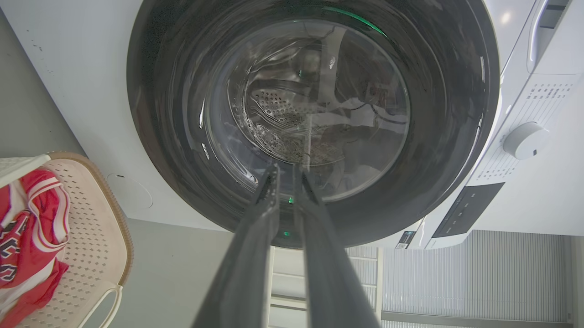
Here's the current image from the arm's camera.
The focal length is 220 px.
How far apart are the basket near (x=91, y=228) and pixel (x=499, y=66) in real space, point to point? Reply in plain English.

My estimate is 69.1 centimetres.

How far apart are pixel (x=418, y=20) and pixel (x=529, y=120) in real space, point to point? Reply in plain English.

My estimate is 26.2 centimetres.

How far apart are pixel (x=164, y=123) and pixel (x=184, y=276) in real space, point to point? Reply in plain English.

My estimate is 78.7 centimetres.

